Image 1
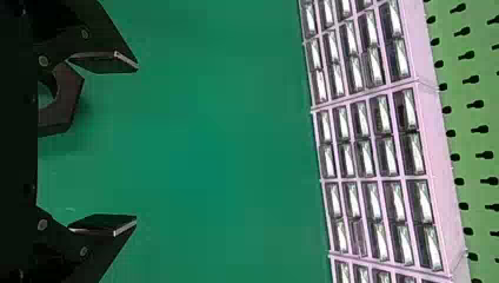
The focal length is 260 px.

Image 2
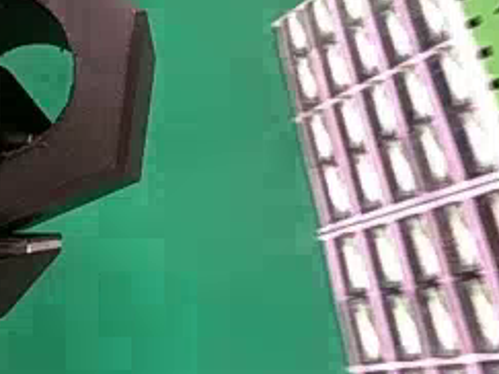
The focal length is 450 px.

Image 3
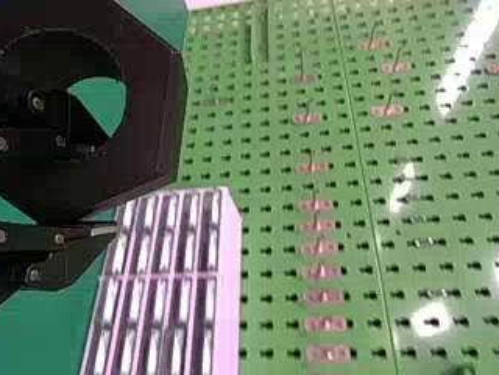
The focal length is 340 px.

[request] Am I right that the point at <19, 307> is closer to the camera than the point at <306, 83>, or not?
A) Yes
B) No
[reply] A
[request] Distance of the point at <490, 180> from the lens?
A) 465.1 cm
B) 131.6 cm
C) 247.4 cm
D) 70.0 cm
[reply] D
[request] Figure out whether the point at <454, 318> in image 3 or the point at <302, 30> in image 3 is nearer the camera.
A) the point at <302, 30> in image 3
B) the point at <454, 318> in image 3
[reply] B
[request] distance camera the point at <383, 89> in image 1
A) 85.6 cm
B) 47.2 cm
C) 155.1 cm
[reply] B
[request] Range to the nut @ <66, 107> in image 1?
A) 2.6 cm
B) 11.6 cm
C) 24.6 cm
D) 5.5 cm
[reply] C
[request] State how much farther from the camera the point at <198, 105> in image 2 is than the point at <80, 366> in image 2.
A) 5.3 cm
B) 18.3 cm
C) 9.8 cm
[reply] B
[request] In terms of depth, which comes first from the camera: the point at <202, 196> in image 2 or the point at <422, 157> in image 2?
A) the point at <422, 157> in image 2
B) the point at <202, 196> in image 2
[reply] B
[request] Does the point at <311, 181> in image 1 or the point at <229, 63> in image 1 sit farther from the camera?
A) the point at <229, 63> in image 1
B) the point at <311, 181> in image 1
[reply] B
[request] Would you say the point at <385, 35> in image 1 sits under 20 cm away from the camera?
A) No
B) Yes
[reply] A
